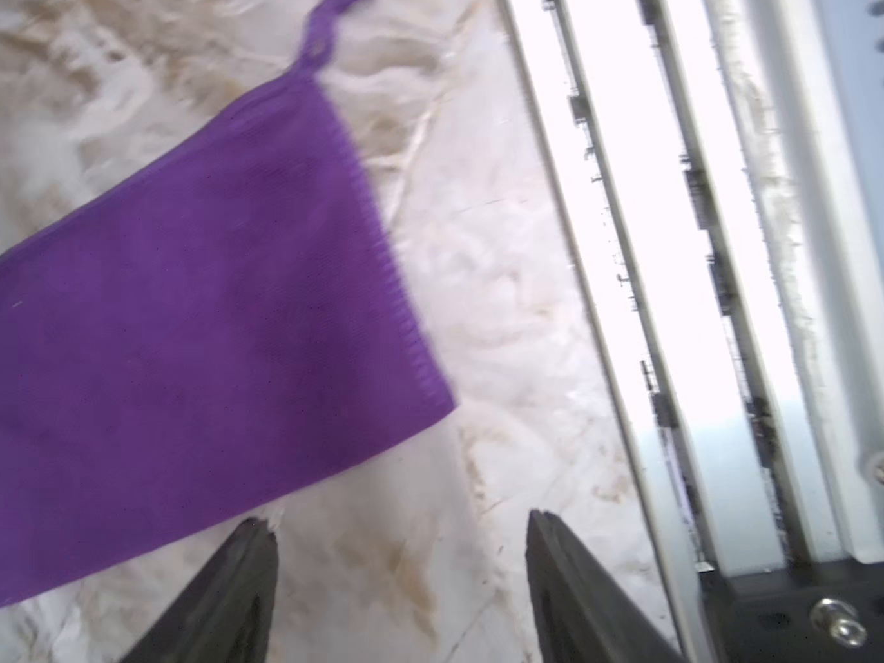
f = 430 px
Measured along the approach axis, the fingertips are short of the purple dishcloth seen at column 192, row 358 by 9.7 cm.
The side-to-side move that centers the gripper on the purple dishcloth seen at column 192, row 358 is 9.4 cm to the left.
